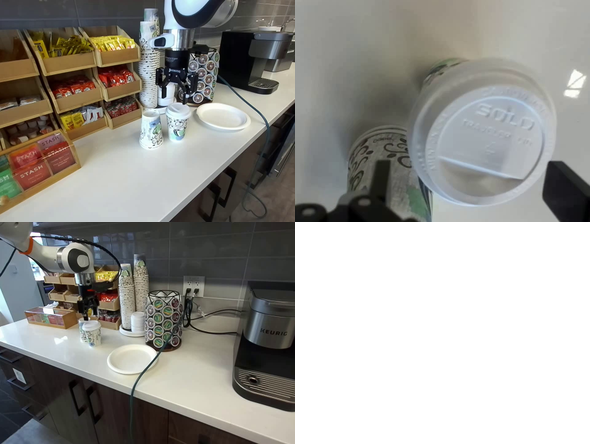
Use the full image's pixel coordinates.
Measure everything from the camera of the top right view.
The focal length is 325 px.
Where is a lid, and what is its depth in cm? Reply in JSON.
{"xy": [482, 132], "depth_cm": 18.0}
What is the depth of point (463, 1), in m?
0.272
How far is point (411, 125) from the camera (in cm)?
18.9
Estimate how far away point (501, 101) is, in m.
0.173
